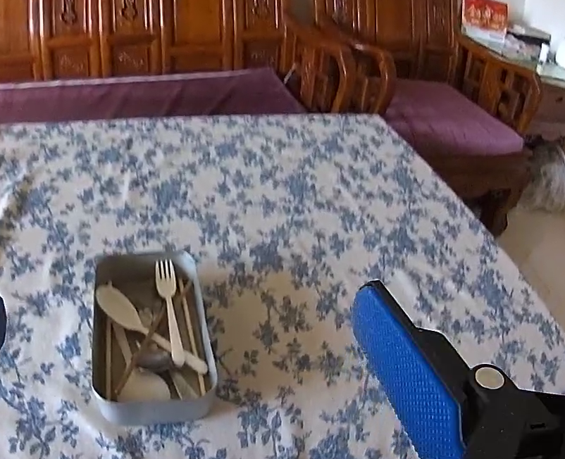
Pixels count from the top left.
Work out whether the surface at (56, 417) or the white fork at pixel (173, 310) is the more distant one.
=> The farther one is the white fork at pixel (173, 310).
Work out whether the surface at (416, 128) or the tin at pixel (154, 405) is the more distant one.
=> The farther one is the surface at (416, 128).
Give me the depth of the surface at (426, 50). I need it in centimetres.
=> Its depth is about 168.3 cm.
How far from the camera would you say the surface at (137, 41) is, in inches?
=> The camera is 53.6 in from the surface at (137, 41).
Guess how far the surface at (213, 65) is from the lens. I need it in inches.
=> The camera is 58.2 in from the surface at (213, 65).
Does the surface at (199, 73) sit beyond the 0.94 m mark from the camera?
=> Yes
